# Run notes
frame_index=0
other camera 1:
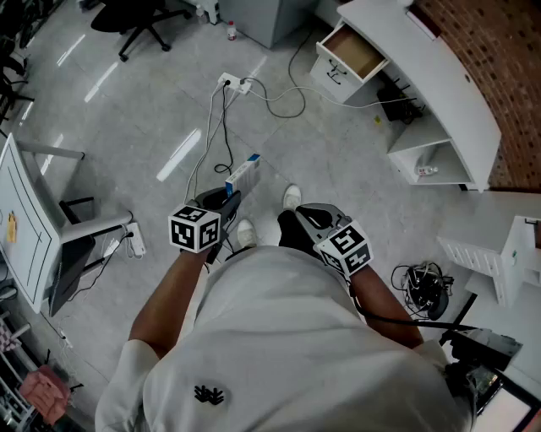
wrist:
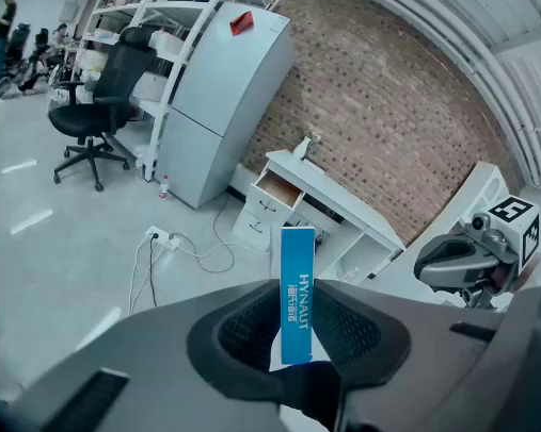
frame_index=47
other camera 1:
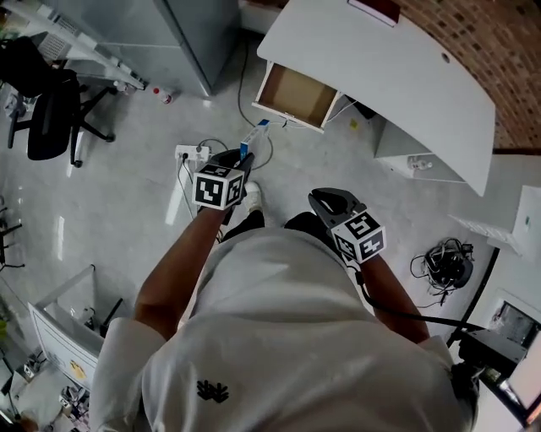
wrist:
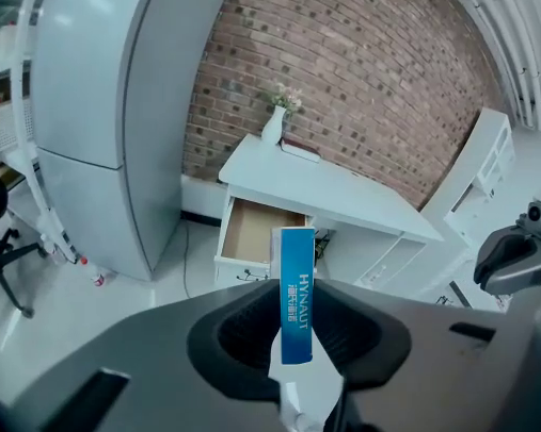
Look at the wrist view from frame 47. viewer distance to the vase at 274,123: 81.2 centimeters.
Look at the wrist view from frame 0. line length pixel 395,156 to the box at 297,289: 183.8 centimeters.
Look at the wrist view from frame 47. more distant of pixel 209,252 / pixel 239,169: Pixel 209,252.
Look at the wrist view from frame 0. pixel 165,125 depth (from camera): 112.4 centimeters.
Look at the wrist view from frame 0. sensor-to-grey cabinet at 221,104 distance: 94.3 centimeters.
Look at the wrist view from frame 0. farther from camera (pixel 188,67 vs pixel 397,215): Pixel 397,215.
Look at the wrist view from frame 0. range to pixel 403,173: 132.3 centimeters.
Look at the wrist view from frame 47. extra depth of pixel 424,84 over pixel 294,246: 54.1 centimeters.
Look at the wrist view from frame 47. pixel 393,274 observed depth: 100.4 centimeters.
